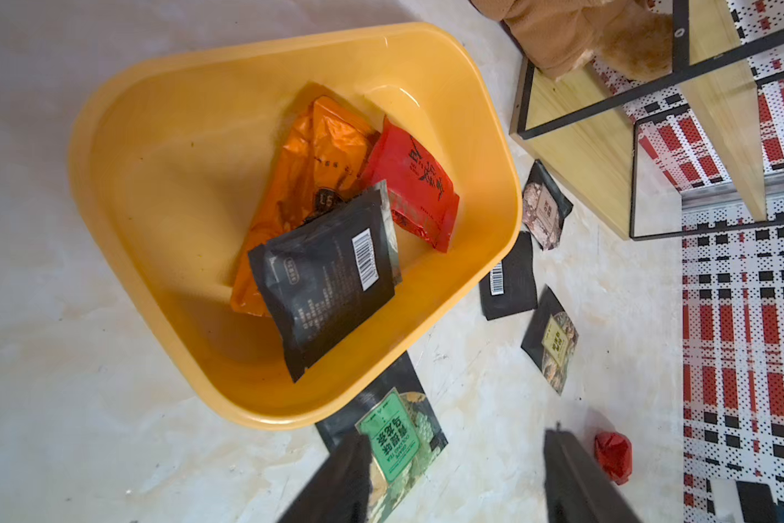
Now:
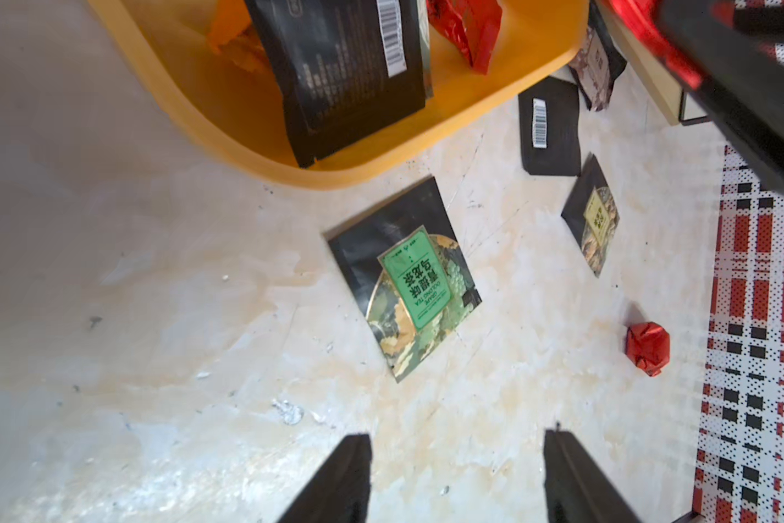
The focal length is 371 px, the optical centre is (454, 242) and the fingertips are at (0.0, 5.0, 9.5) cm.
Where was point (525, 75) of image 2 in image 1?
[483, 266]
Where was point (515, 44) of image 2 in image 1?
[470, 225]
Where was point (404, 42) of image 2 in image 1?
[376, 260]
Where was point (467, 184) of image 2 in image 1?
[432, 341]
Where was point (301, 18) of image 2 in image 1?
[298, 283]
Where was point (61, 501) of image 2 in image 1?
out of view
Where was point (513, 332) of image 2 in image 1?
[479, 464]
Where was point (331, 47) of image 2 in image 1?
[319, 291]
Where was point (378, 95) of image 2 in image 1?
[355, 306]
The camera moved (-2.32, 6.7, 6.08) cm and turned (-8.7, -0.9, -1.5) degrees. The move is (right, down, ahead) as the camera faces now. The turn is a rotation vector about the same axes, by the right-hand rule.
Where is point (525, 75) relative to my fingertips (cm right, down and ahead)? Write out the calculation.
In image 1: (483, 266)
Lens distortion: small, but non-square pixels can throw off triangulation
Depth by eye: about 19.4 cm
Right of the camera: about 3.7 cm
Down from the camera: about -8.2 cm
Offset = (right, down, depth) - fingertips = (3.7, -8.2, 19.4) - (0.0, 5.0, 9.5) = (3.7, -13.2, 9.9) cm
Between the fingers? no
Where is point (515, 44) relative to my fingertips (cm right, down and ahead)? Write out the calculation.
In image 1: (470, 225)
Lens distortion: small, but non-square pixels can throw off triangulation
Depth by eye: about 26.0 cm
Right of the camera: about 4.3 cm
Down from the camera: about -13.0 cm
Offset = (right, down, depth) - fingertips = (4.3, -13.0, 26.0) - (0.0, 5.0, 9.5) = (4.3, -18.0, 16.5) cm
Between the fingers? no
